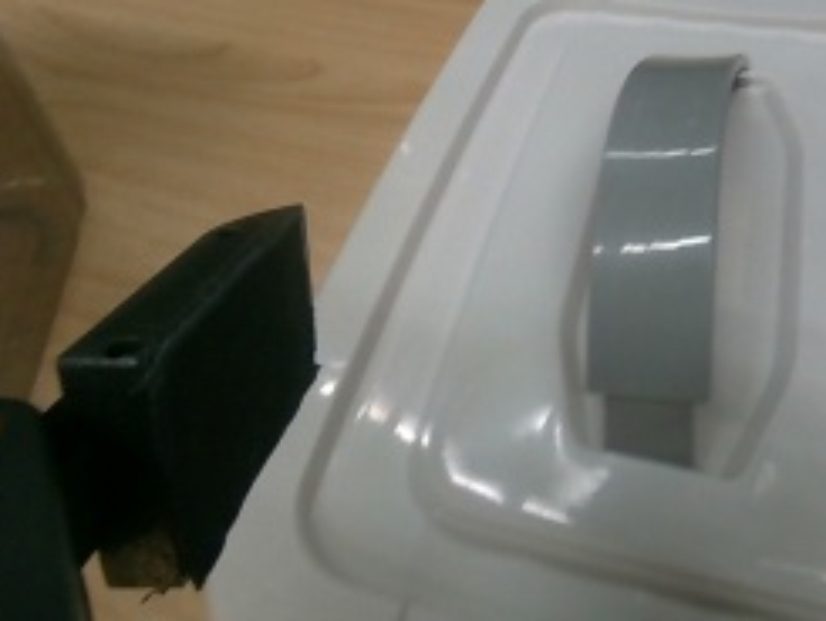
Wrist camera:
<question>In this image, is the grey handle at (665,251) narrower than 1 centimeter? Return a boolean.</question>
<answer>False</answer>
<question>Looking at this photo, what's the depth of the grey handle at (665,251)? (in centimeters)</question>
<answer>14.4</answer>
